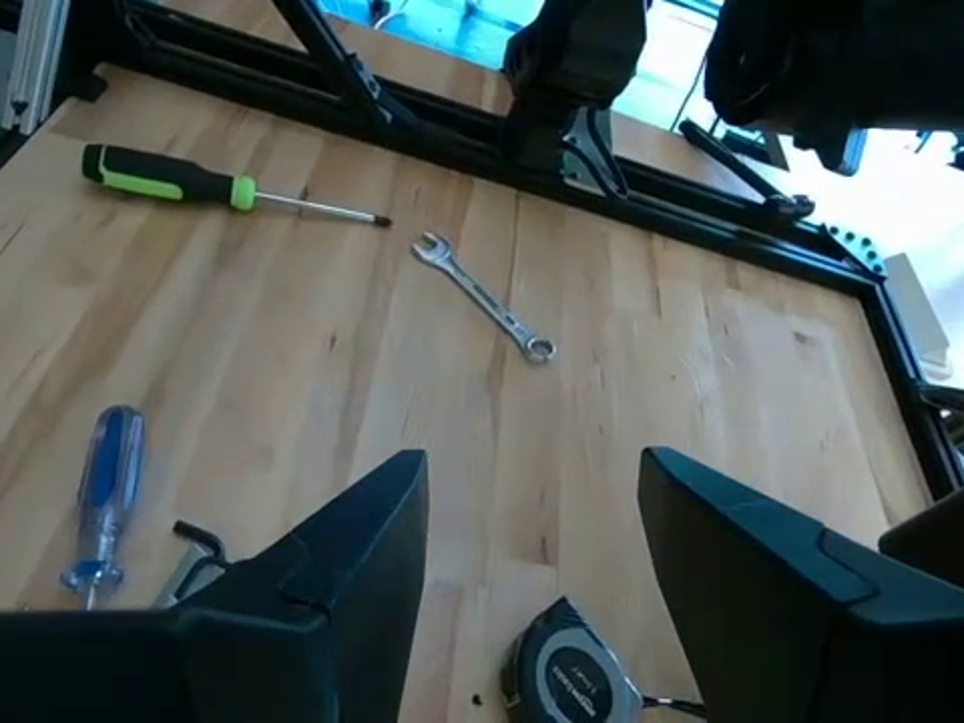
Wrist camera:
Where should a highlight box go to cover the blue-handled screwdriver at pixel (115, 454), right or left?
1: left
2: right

1

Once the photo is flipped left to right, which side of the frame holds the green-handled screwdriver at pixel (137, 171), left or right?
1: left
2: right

2

